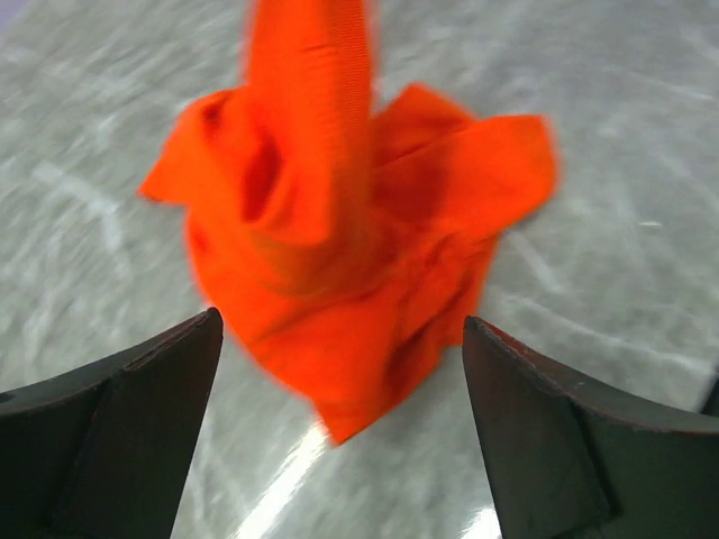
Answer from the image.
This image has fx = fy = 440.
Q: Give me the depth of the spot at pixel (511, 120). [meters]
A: 0.298 meters
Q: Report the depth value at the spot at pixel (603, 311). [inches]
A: 11.4 inches
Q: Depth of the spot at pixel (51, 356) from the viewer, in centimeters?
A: 33.6 centimeters
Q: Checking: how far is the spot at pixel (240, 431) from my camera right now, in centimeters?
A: 29.9 centimeters
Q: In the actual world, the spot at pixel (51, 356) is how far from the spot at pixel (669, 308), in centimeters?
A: 44.6 centimeters
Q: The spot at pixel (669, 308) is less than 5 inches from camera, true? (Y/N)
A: N
